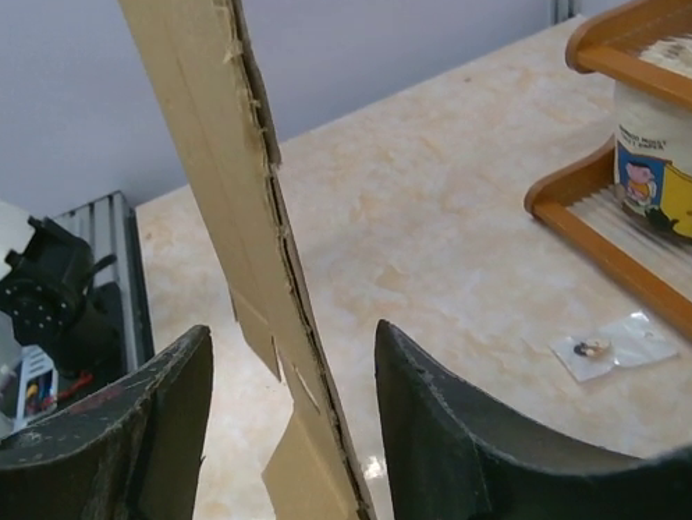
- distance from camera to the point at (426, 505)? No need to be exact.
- 9 centimetres
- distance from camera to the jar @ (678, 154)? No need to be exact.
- 42 centimetres
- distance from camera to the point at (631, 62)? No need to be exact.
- 41 centimetres
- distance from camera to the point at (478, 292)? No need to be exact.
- 50 centimetres
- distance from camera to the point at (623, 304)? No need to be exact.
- 45 centimetres
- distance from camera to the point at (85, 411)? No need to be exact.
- 8 centimetres
